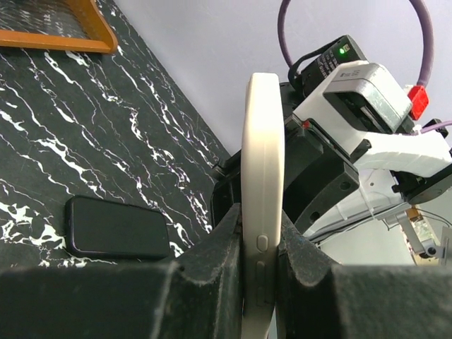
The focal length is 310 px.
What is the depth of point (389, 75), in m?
0.183
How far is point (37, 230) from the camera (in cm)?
32.2
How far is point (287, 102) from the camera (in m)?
0.289
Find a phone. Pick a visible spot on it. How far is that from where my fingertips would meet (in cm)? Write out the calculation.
Where the fingertips would meet: pixel (258, 208), depth ≈ 14.9 cm
Phone: pixel (114, 229), depth ≈ 39.3 cm
Forward = object depth - fingertip depth = 39.3 - 14.9 = 24.4 cm
Right of the fingertips ≈ -19.1 cm
Down from the fingertips ≈ 5.7 cm
Distance = sqrt(forward^2 + right^2 + down^2) = sqrt(24.4^2 + (-19.1)^2 + 5.7^2) = 31.5 cm
